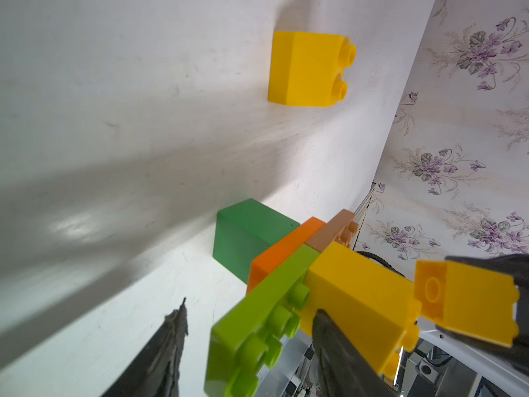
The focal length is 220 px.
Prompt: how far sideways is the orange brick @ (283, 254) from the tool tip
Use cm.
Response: 1.6 cm right

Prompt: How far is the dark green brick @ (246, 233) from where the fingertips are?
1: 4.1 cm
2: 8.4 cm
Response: 1

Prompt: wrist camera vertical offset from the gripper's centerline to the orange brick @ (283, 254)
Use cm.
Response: 1.6 cm up

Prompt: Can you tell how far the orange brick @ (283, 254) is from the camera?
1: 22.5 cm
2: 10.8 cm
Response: 2

